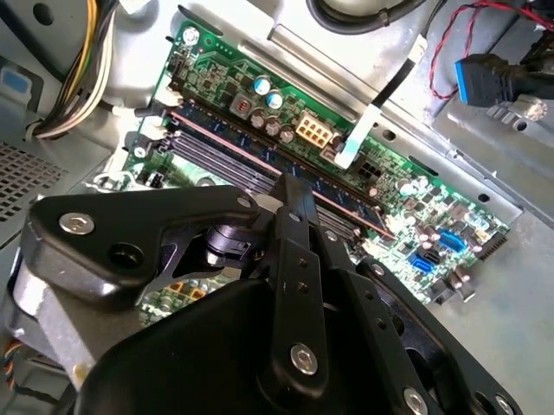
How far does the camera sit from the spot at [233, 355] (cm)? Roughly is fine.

7

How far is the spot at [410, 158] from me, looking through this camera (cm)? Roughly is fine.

22

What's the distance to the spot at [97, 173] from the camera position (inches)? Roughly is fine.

8

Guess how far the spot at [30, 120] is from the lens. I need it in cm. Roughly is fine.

19

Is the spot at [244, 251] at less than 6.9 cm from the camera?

Nope

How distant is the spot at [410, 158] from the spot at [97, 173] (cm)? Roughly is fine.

19

